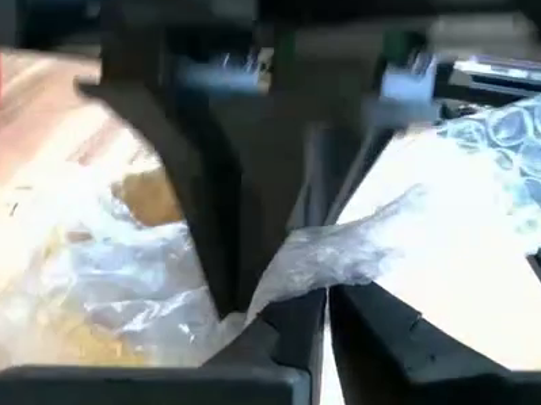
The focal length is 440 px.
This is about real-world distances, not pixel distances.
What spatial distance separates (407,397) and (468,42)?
6.8cm

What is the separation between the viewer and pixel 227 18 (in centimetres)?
9.9

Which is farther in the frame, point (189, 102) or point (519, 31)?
point (189, 102)

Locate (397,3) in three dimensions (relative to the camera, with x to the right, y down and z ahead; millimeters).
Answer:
(26, -40, 88)

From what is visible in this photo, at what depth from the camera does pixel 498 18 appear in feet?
0.27

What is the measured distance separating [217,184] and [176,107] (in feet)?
0.07

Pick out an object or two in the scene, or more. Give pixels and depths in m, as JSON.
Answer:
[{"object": "gathered bubble wrap", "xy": [301, 276], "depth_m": 0.093}]

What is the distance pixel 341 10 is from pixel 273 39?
0.02 m

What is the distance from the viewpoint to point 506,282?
272 millimetres

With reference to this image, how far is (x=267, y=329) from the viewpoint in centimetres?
7.0

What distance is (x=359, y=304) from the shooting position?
8.3cm

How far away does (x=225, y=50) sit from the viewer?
107 mm

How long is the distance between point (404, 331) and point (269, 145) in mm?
58

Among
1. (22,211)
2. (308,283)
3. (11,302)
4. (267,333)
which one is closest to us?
(267,333)

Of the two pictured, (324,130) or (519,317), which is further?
(519,317)

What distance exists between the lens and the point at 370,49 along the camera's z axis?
95mm

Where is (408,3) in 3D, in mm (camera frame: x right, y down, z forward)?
(27, -40, 87)

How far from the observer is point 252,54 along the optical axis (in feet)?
0.34
